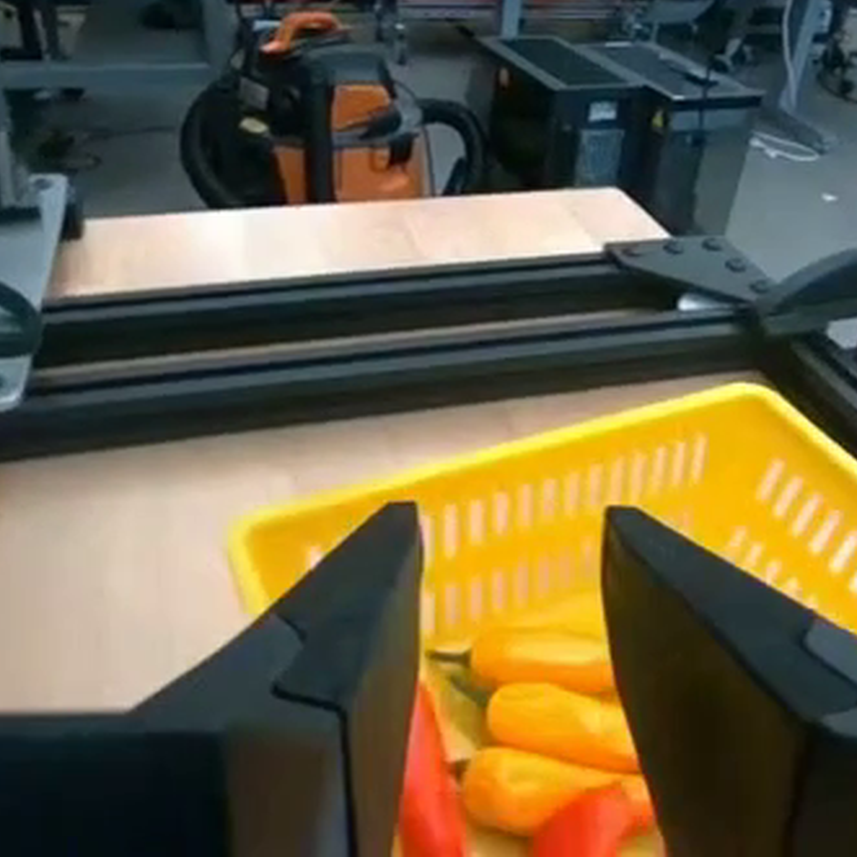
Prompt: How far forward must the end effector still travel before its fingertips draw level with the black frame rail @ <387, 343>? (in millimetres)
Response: About 207 millimeters

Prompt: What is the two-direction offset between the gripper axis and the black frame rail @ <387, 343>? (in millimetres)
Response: Left: 31 millimeters / down: 37 millimeters

